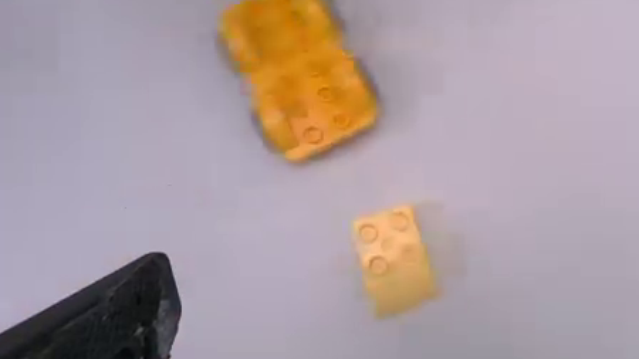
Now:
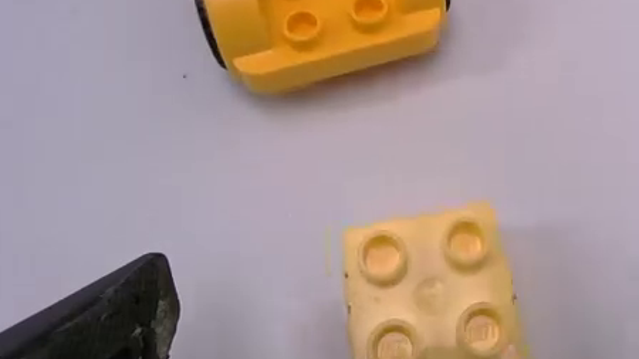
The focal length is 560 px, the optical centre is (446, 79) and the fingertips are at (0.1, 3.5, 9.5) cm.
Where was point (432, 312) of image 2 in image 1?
[389, 250]
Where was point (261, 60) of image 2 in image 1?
[296, 151]
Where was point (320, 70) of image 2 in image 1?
[323, 149]
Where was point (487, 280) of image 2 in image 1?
[409, 234]
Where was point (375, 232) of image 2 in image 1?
[363, 222]
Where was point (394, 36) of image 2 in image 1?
[354, 128]
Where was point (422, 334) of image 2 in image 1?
[387, 258]
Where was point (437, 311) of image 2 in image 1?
[391, 249]
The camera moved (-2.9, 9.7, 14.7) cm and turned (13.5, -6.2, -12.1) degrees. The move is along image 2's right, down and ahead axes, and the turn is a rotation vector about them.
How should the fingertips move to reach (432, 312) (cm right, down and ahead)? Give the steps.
Match in image 1: (389, 250)
Lens distortion: small
Corrected for the turn = (389, 250) rotated by (-13.5, 6.2, 12.1) degrees = (394, 394)
Shift in y = 394 - 312 = 82 px
Pixels from centre = 394 - 79 = 315 px
Depth = (focal length × move down - pixels from centre × move ahead) / shift = (560 × 9.7 - 315 × 14.7) / 82 = (5432 - 4630.5) / 82 = 801.5 / 82 = 9.8 cm
Right of the camera = (x - centre x) × depth / focal length = (432 - 446) × 9.8 / 560 = -0.2 cm
Down from the camera = (y - centre y) × depth / focal length = (312 - 79) × 9.8 / 560 = 4.1 cm
From the fingertips = (right, down, depth) - fingertips = (-0.2, 4.1, 9.8) - (0.1, 3.5, 9.5) = (-0.3, 0.6, 0.3) cm
Between the fingers? yes
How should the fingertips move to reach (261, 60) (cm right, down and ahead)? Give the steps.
Match in image 1: (296, 151)
Lens distortion: small
Corrected for the turn = (296, 151) rotated by (-13.5, 6.2, 12.1) degrees = (327, 259)
Shift in y = 259 - 60 = 199 px
Pixels from centre = 259 - 79 = 180 px
Depth = (focal length × move down - pixels from centre × move ahead) / shift = (560 × 9.7 - 180 × 14.7) / 199 = (5432 - 2646) / 199 = 2786 / 199 = 14.0 cm
Right of the camera = (x - centre x) × depth / focal length = (261 - 446) × 14.0 / 560 = -4.6 cm
Down from the camera = (y - centre y) × depth / focal length = (60 - 79) × 14.0 / 560 = -0.5 cm
From the fingertips = (right, down, depth) - fingertips = (-4.6, -0.5, 14.0) - (0.1, 3.5, 9.5) = (-4.7, -4.0, 4.5) cm
Between the fingers? no
